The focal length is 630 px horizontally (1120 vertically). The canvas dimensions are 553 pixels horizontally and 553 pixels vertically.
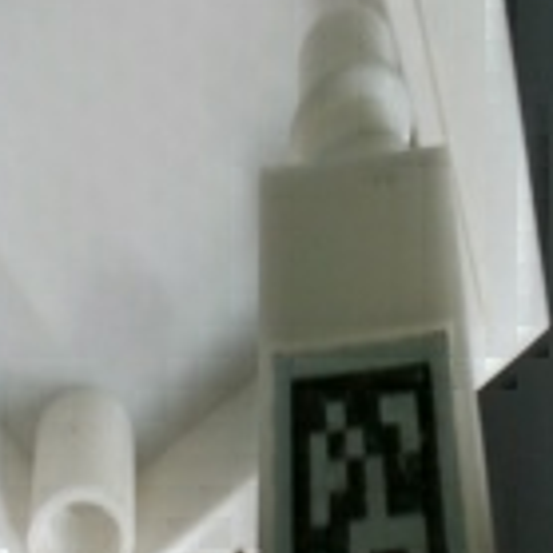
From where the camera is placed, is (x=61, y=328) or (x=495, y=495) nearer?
(x=61, y=328)

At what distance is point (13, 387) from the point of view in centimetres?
22.1

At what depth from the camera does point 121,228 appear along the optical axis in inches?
7.99

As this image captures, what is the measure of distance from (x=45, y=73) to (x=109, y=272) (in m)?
0.04

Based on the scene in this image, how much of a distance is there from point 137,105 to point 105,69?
10mm

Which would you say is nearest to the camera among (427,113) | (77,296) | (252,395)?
(427,113)

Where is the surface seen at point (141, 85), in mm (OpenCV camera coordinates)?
(-39, -31, 185)

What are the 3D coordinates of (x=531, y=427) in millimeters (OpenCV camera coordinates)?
(118, 39, 281)

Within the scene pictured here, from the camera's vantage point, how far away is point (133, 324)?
218 mm

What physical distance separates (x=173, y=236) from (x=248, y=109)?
0.04 m

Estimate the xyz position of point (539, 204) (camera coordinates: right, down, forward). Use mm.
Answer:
(99, -15, 230)

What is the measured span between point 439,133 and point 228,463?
102 mm

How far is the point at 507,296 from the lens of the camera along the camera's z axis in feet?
0.67

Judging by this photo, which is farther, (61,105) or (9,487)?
(9,487)

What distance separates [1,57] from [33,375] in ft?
0.22

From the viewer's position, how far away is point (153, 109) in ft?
0.62

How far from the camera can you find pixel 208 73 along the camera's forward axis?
187 millimetres

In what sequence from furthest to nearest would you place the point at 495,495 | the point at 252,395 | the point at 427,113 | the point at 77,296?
the point at 495,495, the point at 252,395, the point at 77,296, the point at 427,113

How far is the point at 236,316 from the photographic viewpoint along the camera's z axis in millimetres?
224

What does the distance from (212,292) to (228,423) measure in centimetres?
3.2

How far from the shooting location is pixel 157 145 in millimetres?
193

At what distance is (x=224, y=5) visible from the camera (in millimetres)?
179

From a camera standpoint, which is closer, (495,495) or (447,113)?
(447,113)
